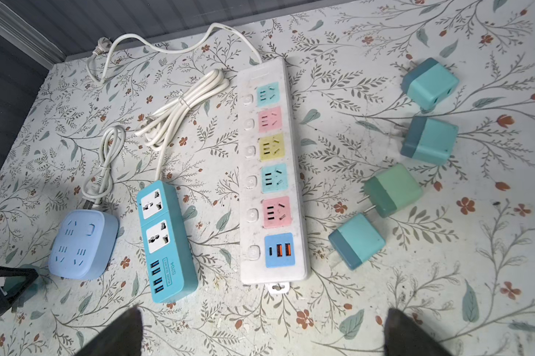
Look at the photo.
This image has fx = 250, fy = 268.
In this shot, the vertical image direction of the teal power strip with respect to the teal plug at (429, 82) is down.
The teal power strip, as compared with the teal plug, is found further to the left in the image.
